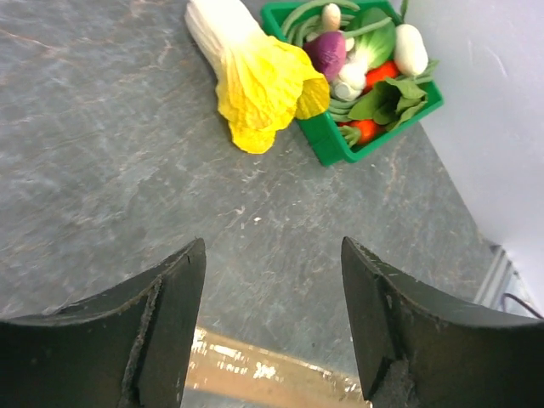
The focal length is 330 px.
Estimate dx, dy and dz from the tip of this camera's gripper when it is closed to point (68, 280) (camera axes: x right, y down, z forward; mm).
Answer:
(-176, 45, 132)

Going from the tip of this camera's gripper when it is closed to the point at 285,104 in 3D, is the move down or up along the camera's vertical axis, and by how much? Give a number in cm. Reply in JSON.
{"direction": "up", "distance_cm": 12.6}

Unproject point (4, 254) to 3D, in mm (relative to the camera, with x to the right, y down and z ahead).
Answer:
(-217, 40, 263)

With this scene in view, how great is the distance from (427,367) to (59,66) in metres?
0.40

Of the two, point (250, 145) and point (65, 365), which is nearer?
point (65, 365)

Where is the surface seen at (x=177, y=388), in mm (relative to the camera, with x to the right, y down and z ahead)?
(-32, 59, 107)

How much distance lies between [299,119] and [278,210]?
0.15m

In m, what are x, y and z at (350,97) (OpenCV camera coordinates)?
(0.115, -0.168, 0.520)

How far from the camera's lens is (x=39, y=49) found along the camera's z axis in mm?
323

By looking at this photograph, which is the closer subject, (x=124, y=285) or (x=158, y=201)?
(x=124, y=285)

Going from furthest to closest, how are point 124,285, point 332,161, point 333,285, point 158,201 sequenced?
point 332,161
point 333,285
point 158,201
point 124,285

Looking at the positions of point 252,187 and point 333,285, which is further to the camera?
point 333,285

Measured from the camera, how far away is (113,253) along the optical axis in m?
0.31

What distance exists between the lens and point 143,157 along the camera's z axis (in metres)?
0.35

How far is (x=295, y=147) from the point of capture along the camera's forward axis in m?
0.48

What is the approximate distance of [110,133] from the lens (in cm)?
33.7

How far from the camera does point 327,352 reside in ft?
1.34

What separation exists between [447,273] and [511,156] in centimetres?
28.6

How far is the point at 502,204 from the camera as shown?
28.36 inches

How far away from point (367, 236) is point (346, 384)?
290mm

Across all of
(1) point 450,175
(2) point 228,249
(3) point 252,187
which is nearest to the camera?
(2) point 228,249

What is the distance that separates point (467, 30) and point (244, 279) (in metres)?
0.64

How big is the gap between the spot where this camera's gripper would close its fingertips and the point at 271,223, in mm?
269

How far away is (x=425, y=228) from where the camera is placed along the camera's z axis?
2.002 feet

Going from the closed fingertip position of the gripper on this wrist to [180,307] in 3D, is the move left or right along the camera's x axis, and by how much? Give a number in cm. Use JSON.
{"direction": "left", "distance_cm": 3.0}

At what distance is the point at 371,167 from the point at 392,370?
514mm

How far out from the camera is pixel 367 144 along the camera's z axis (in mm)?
485
